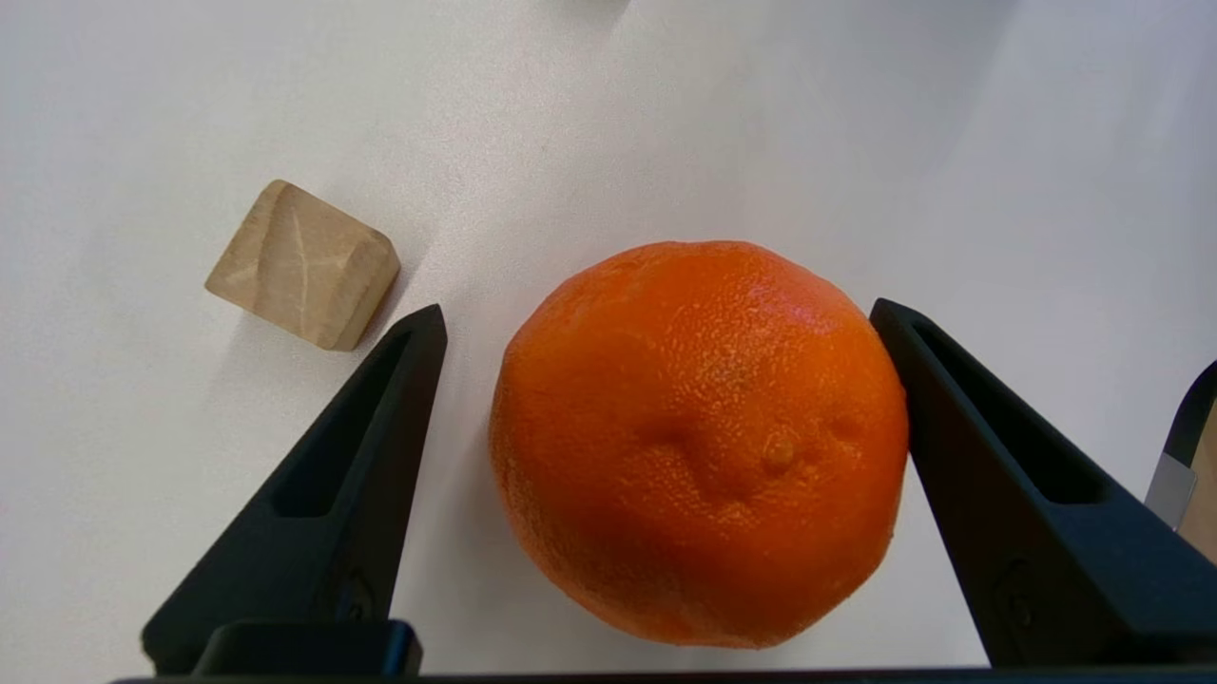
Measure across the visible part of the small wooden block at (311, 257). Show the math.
Actual size ~ 2.4 cm
Endpoints: (275, 323), (338, 211)
Apparent size = sqrt((338 - 275)**2 + (323 - 211)**2) = 129 px
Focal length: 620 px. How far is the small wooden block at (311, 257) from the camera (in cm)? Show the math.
Depth = focal length * actual size / apparent size = 620 * 2.4 / 129 = 11.5 cm
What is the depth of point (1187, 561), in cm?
6.6
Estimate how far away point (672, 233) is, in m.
0.161
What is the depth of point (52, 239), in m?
0.126
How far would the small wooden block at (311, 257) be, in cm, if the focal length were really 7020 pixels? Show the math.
Depth = focal length * actual size / apparent size = 7020 * 2.4 / 129 = 130.6 cm
